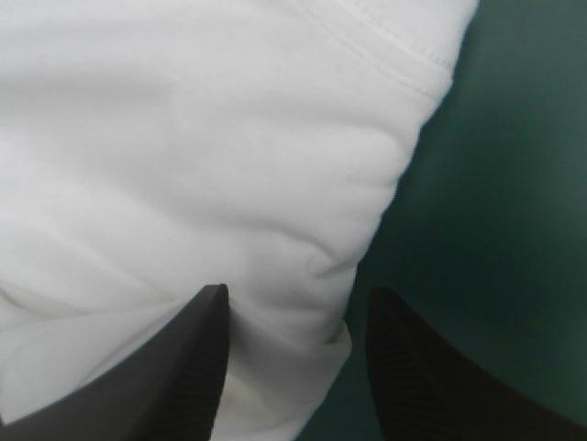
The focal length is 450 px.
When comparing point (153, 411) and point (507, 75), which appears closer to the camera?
point (153, 411)

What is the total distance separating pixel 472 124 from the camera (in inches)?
5.11

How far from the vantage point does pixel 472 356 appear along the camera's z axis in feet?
0.444

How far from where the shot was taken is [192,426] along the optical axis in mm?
87

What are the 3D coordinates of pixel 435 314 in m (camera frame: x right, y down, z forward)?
(0.044, 0.036, 0.140)

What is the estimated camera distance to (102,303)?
150 mm

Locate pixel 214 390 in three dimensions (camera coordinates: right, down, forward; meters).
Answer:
(-0.018, 0.044, 0.106)

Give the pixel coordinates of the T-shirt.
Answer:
[201, 155]

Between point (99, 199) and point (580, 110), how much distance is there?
0.143 meters

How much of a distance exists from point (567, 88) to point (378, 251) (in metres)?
0.069

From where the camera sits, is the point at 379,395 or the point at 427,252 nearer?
the point at 379,395

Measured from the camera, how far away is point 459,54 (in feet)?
0.423

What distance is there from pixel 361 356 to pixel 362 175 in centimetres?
6.2

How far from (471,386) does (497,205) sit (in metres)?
0.068

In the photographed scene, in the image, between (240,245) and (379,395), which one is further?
(240,245)

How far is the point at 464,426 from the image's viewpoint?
6.3cm

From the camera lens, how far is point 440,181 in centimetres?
13.5

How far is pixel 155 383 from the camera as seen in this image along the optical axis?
2.92 inches
